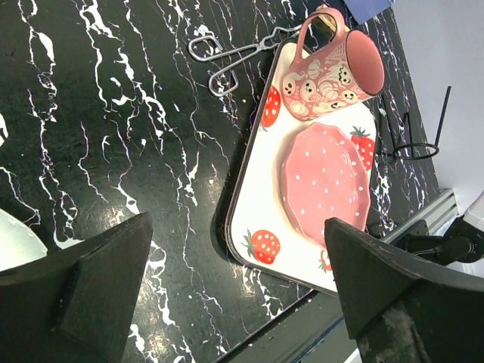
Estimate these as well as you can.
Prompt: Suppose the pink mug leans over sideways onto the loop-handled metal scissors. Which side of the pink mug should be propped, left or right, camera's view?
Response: left

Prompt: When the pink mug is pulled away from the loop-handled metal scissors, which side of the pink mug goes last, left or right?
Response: left

